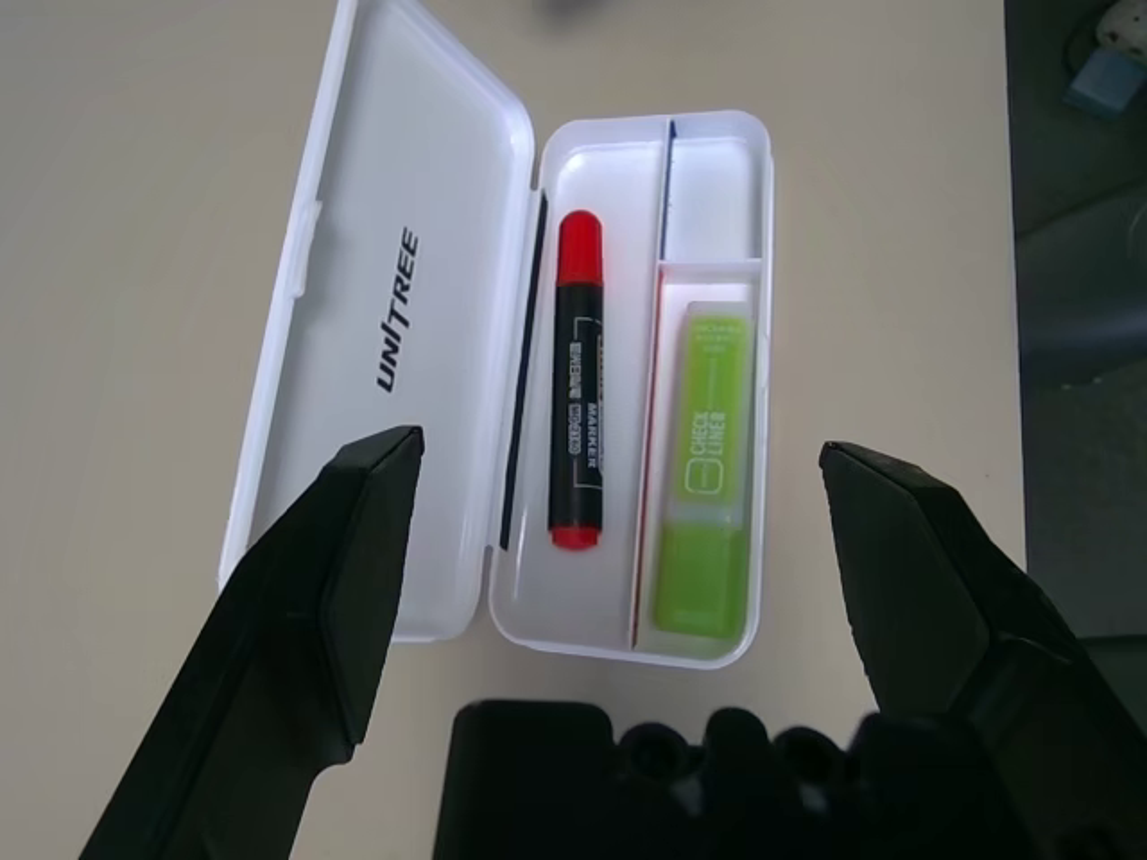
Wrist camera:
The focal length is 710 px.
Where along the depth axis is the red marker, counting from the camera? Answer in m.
0.239 meters.
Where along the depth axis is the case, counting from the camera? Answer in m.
0.225 meters.
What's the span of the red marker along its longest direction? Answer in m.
0.124 meters.
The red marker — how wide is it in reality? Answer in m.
0.016 meters.
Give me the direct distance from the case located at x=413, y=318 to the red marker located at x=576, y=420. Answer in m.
0.063 meters.
